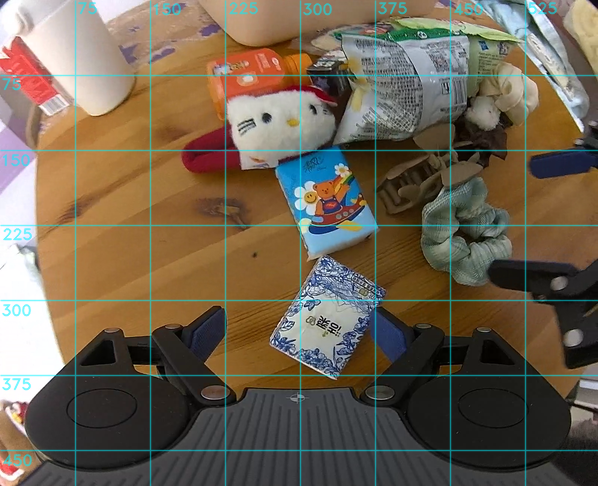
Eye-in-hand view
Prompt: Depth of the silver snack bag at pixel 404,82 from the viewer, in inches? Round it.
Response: 5 in

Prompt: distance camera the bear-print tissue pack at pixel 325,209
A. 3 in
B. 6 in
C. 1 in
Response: B. 6 in

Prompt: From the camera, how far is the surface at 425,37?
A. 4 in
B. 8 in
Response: A. 4 in

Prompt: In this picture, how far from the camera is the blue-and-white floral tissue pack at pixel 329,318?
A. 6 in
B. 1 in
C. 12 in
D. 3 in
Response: A. 6 in

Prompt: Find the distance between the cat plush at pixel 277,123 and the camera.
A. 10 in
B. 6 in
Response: B. 6 in

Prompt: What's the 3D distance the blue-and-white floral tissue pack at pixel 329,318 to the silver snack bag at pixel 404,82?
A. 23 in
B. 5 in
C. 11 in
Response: B. 5 in

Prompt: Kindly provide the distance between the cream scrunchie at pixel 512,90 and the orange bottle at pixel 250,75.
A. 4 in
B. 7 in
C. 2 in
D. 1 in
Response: B. 7 in

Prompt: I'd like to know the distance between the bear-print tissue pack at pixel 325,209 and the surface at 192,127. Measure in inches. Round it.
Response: 5 in

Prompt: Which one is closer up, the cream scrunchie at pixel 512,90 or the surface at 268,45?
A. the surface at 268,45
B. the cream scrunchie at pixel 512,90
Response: B. the cream scrunchie at pixel 512,90

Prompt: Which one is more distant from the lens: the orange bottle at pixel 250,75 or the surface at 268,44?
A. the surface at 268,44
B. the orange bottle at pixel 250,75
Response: A. the surface at 268,44

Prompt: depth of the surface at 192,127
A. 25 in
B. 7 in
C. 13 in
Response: B. 7 in

